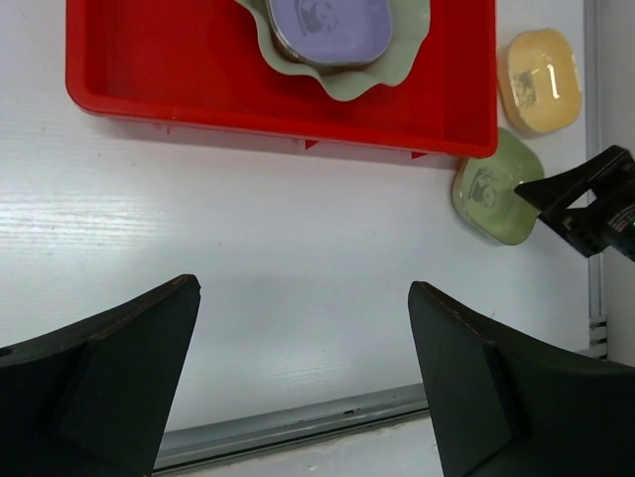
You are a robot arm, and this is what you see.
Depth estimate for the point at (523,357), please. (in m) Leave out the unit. 0.073
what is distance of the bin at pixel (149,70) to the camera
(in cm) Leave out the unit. 37.3
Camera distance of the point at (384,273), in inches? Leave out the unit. 19.0
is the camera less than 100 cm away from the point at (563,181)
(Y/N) Y.
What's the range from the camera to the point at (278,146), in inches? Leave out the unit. 16.9
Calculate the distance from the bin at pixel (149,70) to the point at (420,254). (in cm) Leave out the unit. 37.1
